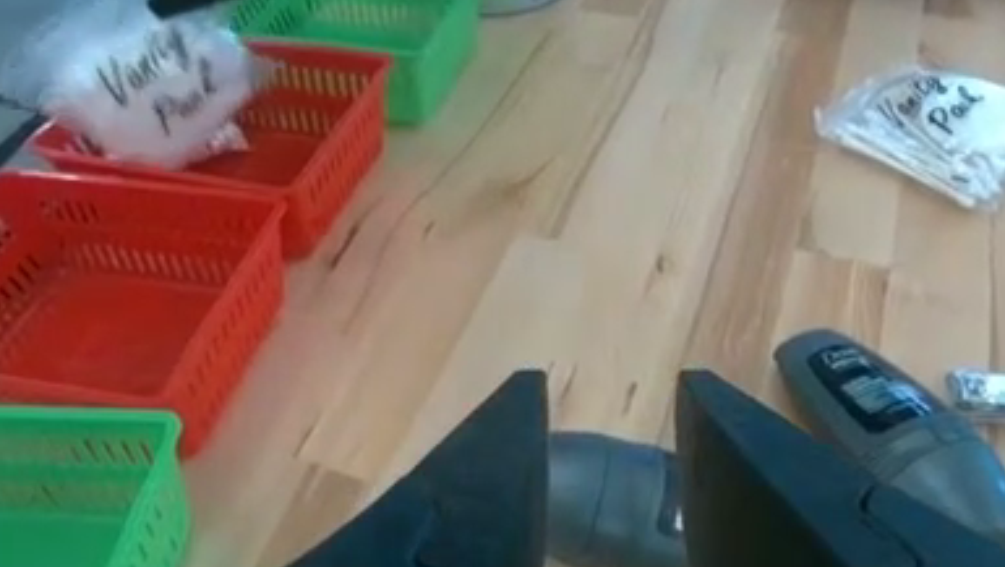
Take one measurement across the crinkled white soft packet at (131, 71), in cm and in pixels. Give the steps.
Actual span ≈ 10.4 cm
Edge pixels: (39, 32), (231, 115)
Apparent span = √((231 - 39)² + (115 - 32)²) = 209 px
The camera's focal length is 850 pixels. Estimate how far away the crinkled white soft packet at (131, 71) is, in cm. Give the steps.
Depth = focal length · actual span / apparent span = 850 · 10.4 / 209 = 42.3 cm
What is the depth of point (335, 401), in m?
0.360
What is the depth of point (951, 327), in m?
0.366
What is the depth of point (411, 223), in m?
0.437
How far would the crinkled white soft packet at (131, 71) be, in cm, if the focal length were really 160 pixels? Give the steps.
Depth = focal length · actual span / apparent span = 160 · 10.4 / 209 = 8.0 cm
